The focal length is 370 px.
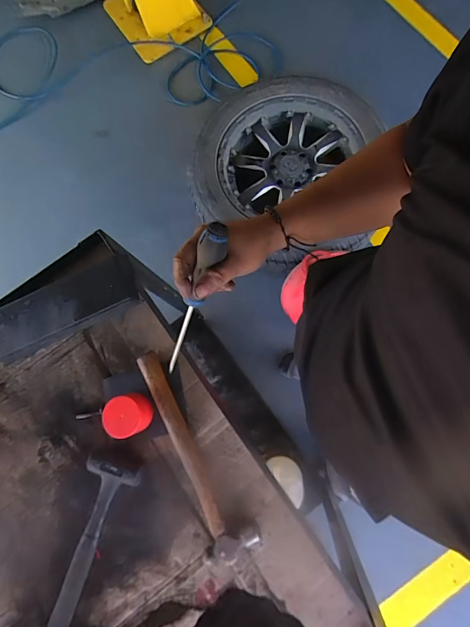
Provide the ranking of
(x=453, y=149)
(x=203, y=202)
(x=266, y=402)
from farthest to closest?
(x=266, y=402) → (x=203, y=202) → (x=453, y=149)

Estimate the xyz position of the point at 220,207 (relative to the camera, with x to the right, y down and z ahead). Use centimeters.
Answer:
(-4.6, -37.5, 125.9)

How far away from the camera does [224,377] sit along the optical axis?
1.38 meters

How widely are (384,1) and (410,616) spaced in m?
2.55

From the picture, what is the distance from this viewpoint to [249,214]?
1.28 metres

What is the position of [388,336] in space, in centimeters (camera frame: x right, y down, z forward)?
(12.0, 1.7, 28.1)

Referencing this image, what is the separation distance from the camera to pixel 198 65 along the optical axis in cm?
158.0

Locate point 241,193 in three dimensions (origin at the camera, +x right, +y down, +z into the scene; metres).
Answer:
(0.028, -0.441, 1.304)

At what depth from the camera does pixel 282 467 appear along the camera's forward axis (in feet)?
3.83

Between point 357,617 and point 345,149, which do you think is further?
point 345,149

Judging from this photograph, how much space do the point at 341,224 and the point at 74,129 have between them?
176.5cm

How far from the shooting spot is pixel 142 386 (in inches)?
26.02

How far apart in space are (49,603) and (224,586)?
283 mm

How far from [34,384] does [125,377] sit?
16.8 cm

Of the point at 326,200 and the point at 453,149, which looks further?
the point at 326,200

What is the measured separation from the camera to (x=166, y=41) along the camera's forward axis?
1.65 meters

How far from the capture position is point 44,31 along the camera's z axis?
175.5 cm

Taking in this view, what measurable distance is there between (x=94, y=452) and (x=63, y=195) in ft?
5.19

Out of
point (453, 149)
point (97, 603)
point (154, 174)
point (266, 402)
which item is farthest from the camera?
point (154, 174)

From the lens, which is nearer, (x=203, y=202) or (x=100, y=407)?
(x=100, y=407)

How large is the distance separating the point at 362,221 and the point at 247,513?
1.560ft

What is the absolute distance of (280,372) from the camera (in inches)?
55.08

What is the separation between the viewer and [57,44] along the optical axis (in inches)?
72.48
